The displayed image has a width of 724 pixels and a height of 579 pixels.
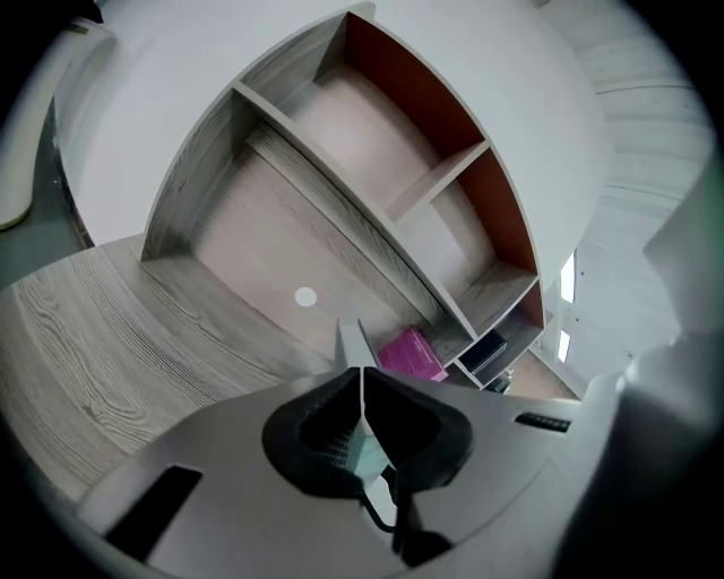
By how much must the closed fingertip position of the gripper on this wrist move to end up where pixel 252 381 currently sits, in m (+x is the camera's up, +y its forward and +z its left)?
(-0.113, 0.139, 0.198)

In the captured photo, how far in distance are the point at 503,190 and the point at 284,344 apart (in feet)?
1.811

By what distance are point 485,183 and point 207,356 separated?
0.575 m

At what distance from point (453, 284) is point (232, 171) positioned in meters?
0.568

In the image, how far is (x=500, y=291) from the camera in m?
0.345

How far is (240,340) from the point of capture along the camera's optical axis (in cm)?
28.7

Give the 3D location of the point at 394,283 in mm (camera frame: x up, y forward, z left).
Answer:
(9, 381, -75)

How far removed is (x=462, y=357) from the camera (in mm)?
387

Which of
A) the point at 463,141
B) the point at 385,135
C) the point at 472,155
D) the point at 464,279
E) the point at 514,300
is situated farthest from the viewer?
the point at 464,279

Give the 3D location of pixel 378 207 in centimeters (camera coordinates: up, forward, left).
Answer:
(10.1, 20.3, -2.2)

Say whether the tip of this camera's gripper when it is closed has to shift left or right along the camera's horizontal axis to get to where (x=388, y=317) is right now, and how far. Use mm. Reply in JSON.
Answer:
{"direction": "right", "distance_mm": 63}

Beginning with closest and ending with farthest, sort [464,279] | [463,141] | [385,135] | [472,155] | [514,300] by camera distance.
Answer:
[472,155] → [463,141] → [385,135] → [514,300] → [464,279]

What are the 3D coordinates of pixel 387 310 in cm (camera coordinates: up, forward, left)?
(-5.8, 42.0, -6.6)

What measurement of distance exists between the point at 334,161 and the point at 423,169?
22.3 cm

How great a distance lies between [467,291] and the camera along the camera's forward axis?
0.424 meters

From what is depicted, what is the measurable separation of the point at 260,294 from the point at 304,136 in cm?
33.3

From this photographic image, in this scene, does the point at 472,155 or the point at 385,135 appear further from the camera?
the point at 385,135

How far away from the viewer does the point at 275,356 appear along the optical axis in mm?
330

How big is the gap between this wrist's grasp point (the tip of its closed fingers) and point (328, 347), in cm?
36.8

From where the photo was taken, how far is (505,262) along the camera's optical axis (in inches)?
14.84

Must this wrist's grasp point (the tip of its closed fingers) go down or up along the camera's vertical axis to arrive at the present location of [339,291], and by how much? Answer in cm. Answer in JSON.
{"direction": "up", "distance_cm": 4.4}

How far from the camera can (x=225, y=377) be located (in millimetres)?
215

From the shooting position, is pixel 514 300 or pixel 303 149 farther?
pixel 514 300

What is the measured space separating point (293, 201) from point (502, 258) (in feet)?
1.723

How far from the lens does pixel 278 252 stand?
1.103 feet

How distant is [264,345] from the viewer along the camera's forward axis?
328 millimetres
